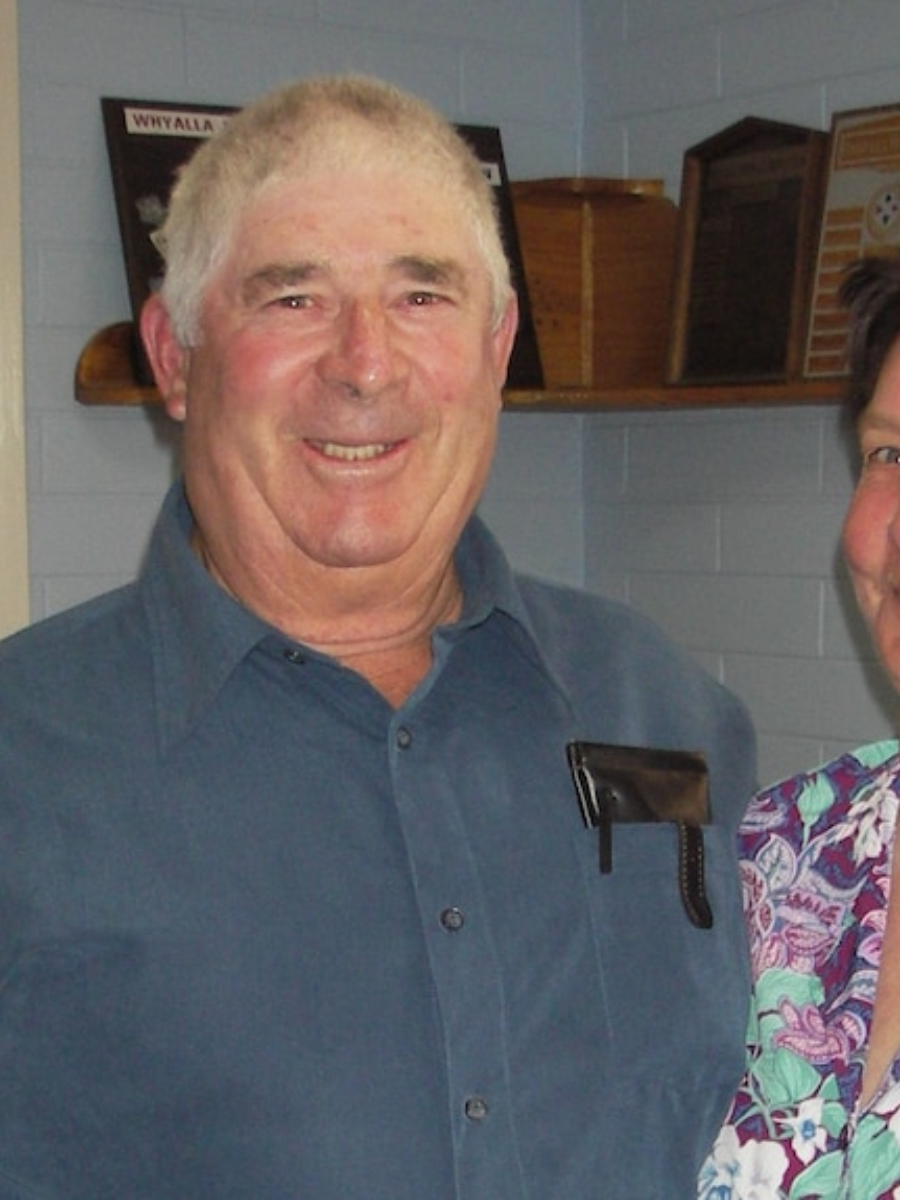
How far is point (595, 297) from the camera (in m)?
3.406
